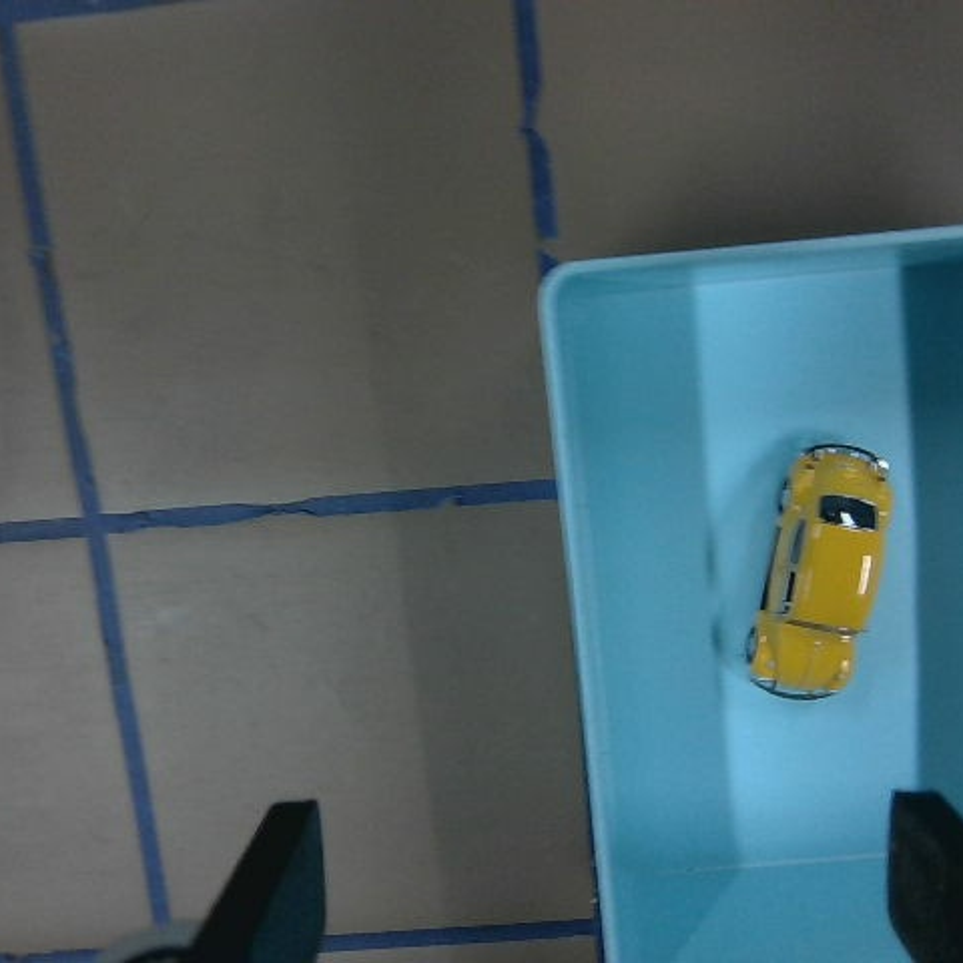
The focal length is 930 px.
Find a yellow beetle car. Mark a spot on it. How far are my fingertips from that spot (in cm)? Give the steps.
Where the fingertips would meet: at (598, 817), depth ≈ 16.0 cm
Yellow beetle car: at (835, 502), depth ≈ 41.6 cm
Ahead = object depth − fingertip depth = 41.6 − 16.0 = 25.6 cm
Right of the fingertips ≈ 12.5 cm
Down from the fingertips ≈ -4.8 cm
Distance = √(ahead² + right² + down²) = √(25.6² + 12.5² + (-4.8)²) = 28.9 cm
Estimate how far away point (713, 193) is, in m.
0.426
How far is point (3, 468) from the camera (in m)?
0.459
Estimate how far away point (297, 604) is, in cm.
46.7
